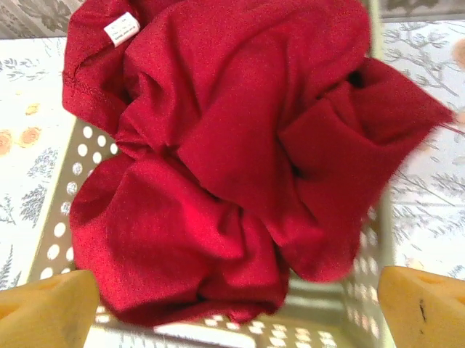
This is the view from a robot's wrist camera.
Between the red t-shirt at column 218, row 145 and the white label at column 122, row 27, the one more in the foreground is the red t-shirt.
